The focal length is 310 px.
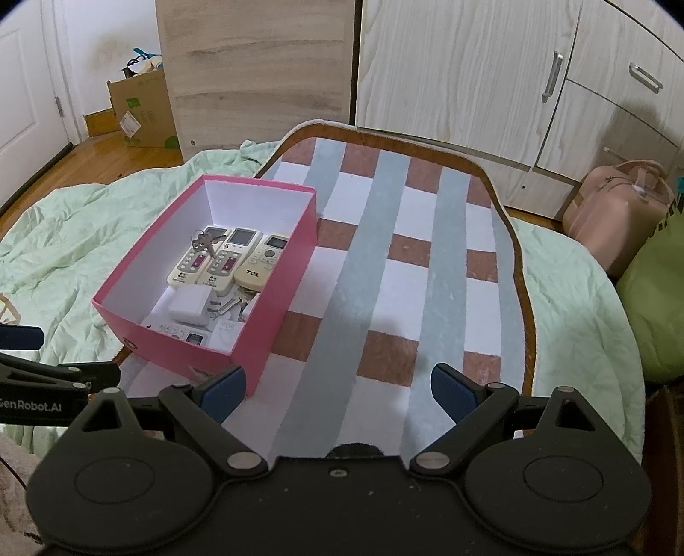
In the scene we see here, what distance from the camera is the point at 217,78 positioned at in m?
0.531

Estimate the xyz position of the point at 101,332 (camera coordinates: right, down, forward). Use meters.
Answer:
(-0.362, 0.052, 0.391)

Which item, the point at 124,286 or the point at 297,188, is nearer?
the point at 124,286

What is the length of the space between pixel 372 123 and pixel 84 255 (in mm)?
637

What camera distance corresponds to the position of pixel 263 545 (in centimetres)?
3.7

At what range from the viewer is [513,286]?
45.8cm

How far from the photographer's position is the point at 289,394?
1.182 feet

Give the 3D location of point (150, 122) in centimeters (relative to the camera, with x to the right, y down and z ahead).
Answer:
(-56.1, -52.9, 73.3)

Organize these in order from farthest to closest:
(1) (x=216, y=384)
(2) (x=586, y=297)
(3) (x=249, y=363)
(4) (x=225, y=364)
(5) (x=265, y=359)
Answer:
1. (2) (x=586, y=297)
2. (5) (x=265, y=359)
3. (3) (x=249, y=363)
4. (4) (x=225, y=364)
5. (1) (x=216, y=384)

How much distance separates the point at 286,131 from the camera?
24.39 inches

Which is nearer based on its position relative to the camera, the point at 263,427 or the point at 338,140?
the point at 263,427

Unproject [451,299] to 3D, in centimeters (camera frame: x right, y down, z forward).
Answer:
(16.9, 0.1, 45.2)

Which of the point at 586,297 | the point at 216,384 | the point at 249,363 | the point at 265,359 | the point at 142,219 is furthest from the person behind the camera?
the point at 142,219

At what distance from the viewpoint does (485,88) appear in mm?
435

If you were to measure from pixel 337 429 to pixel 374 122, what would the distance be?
1.738 ft

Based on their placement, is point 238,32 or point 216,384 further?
point 238,32

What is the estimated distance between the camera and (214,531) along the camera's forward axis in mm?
38

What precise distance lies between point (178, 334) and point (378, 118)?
0.506 meters

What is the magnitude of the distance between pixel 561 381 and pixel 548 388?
3.1 cm

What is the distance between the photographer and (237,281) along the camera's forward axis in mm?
443

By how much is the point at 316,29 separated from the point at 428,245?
0.454 m

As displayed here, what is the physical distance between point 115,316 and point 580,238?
77.1cm

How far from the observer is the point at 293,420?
0.339 meters
